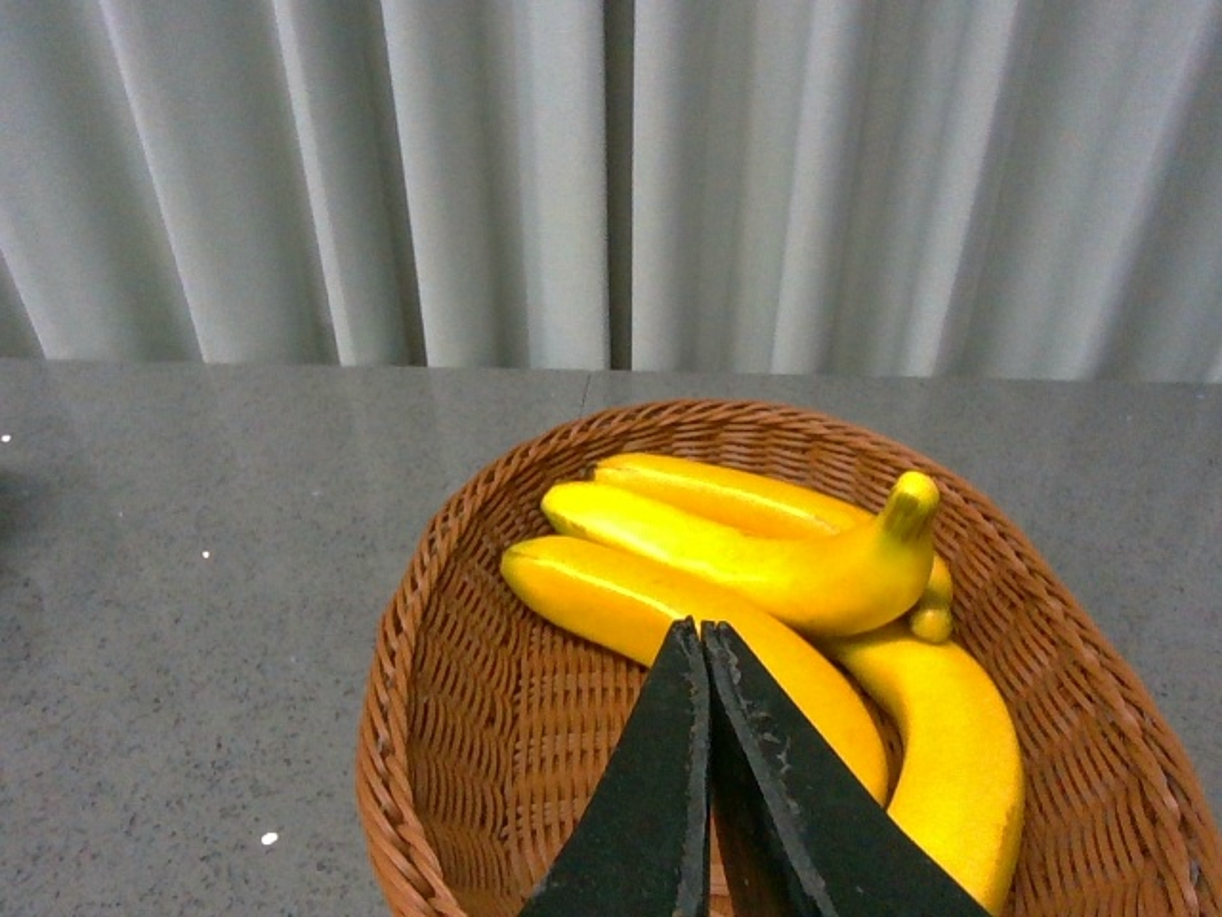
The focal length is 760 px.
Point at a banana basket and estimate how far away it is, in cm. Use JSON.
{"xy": [493, 715], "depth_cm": 30.3}
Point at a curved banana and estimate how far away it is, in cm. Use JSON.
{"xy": [957, 801], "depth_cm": 23.5}
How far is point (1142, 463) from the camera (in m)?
0.510
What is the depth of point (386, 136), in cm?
59.1
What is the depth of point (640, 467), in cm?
39.8
